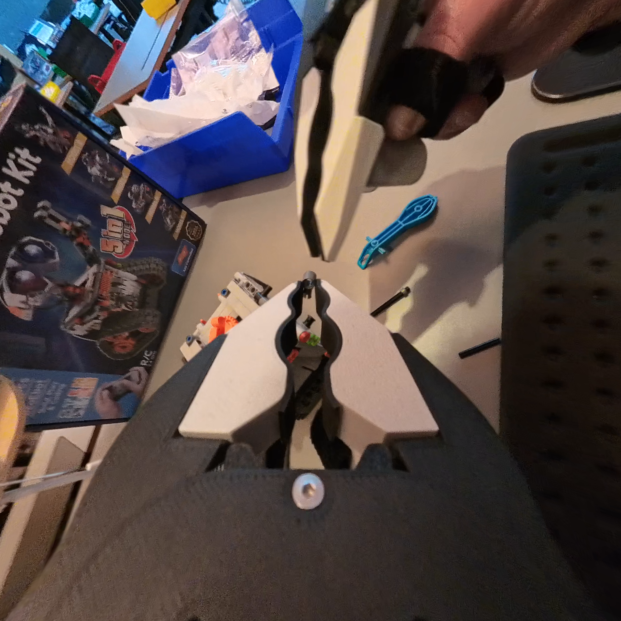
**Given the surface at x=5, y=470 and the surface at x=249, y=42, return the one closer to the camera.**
surface at x=5, y=470

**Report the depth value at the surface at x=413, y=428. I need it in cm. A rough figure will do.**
6

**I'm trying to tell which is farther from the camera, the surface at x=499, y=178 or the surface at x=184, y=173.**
surface at x=184, y=173

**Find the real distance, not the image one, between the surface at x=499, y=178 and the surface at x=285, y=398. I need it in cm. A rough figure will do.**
29

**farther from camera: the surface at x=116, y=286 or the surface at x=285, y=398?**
surface at x=116, y=286

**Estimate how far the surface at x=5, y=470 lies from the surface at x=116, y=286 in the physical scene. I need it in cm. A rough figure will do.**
20

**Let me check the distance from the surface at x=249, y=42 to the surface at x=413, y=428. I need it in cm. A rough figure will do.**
54

